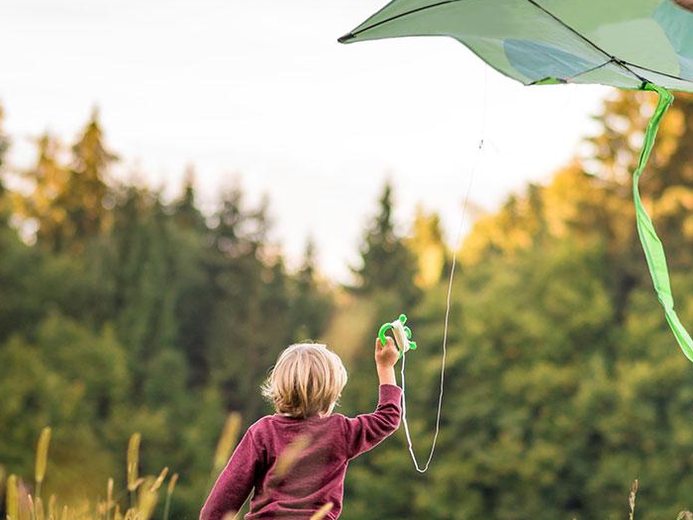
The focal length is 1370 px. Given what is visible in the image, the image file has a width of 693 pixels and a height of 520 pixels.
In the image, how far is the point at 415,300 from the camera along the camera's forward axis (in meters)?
37.6

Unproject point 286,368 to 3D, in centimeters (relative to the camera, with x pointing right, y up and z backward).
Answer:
(-16, -30, -376)

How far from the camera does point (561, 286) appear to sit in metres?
30.7

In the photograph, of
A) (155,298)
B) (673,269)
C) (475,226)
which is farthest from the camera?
(475,226)

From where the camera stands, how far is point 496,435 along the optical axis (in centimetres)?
3097

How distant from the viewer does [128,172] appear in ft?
140

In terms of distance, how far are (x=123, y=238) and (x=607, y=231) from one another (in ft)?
44.8

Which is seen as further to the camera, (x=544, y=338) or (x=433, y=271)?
(x=433, y=271)

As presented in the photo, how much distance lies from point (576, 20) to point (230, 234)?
39.2 m

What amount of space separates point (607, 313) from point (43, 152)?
1920 cm

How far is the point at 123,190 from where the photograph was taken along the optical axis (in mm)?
42776

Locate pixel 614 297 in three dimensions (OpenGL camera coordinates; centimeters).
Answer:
(619, -87, -3150)

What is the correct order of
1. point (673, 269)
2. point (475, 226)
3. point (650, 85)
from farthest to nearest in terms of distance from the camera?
point (475, 226)
point (673, 269)
point (650, 85)

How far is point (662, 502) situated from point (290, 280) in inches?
765

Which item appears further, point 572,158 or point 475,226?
point 475,226

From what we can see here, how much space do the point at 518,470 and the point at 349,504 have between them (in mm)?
4692

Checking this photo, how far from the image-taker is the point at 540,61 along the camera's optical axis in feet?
15.2

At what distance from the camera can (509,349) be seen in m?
31.2

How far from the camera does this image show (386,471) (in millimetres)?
32164

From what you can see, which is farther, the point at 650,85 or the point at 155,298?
the point at 155,298

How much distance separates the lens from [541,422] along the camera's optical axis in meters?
29.8

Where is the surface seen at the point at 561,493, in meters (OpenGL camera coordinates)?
(4.61, -4.99, -29.19)

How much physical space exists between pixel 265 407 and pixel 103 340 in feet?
21.1
